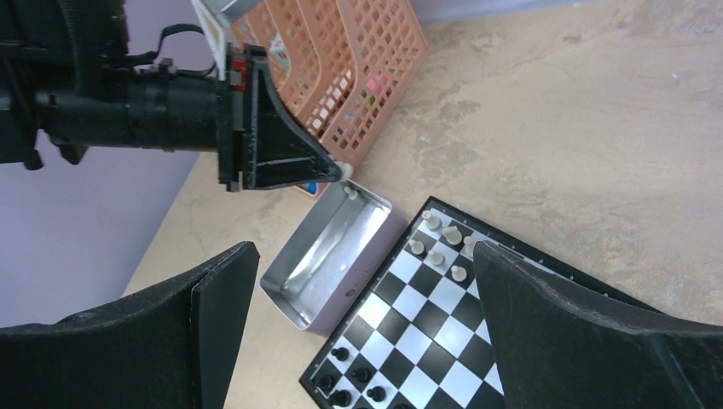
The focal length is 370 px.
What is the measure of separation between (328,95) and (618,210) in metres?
0.431

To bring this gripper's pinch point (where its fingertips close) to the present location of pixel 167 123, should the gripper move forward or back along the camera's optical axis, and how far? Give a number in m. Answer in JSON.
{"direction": "forward", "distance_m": 0.104}

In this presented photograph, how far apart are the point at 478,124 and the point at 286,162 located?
1.018 feet

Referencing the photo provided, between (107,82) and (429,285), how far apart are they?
348 millimetres

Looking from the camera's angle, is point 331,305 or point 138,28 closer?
point 331,305

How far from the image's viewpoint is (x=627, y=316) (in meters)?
0.073

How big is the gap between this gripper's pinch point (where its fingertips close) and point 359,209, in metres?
0.389

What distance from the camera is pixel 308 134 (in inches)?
12.05

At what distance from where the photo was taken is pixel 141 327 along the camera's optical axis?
2.88 inches

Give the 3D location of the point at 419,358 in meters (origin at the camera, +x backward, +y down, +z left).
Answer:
(-0.394, 0.158, -0.054)

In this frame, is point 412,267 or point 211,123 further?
point 412,267

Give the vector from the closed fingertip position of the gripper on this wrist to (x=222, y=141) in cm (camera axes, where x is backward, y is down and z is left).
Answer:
(-11.2, -6.4, 10.2)

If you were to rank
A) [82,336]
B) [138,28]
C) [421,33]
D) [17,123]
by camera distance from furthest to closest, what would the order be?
1. [138,28]
2. [421,33]
3. [17,123]
4. [82,336]

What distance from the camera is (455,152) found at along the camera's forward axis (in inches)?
20.00

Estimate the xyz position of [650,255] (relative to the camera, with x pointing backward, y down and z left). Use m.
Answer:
(-0.353, 0.043, -0.272)

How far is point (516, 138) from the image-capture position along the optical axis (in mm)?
474

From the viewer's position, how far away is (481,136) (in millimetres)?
500

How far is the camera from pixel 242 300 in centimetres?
13.2

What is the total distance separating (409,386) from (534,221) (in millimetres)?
226

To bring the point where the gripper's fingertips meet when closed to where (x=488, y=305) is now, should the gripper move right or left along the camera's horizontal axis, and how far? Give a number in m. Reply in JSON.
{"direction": "right", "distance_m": 0.045}

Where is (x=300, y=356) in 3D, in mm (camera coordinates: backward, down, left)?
(-481, 190, 89)

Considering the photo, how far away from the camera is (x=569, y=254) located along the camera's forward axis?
386 mm

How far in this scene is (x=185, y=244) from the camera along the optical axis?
70.3 centimetres

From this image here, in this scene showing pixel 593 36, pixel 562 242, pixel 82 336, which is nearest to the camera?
pixel 82 336

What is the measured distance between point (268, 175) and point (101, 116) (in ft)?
0.387

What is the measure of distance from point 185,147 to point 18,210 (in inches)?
21.94
